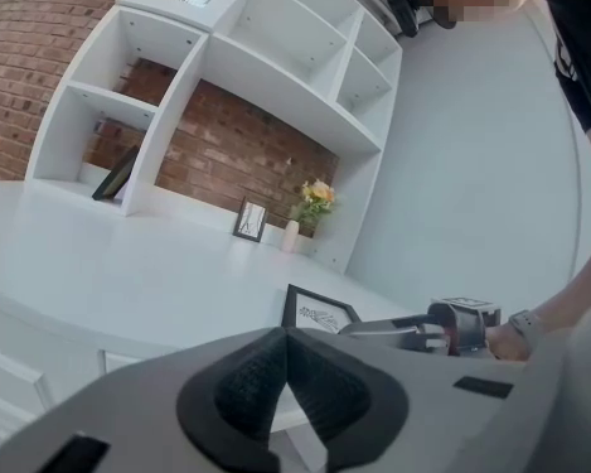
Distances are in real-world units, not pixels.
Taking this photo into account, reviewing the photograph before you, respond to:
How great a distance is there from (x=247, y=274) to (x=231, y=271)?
3.2cm

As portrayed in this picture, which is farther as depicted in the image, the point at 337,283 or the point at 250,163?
the point at 250,163

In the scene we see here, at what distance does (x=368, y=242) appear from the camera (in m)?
0.979

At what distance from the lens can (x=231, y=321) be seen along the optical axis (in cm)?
16.7

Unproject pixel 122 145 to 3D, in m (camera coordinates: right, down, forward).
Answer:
(-0.589, -0.313, 0.466)

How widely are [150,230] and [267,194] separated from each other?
53.4 centimetres

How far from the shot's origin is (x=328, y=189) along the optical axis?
0.634 meters

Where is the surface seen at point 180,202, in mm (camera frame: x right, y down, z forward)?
(-375, -112, 555)

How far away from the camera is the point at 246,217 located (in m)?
0.669

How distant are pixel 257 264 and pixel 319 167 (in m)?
0.668

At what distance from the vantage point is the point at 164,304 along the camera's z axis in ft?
0.466

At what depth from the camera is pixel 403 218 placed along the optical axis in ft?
2.775

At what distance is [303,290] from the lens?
11.26 inches

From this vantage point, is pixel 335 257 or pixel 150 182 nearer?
pixel 150 182

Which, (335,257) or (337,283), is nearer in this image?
(337,283)

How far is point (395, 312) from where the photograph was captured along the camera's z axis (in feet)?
1.375

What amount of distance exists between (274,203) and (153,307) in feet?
2.358

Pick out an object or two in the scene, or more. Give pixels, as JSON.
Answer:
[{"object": "shelves", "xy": [258, 49]}]
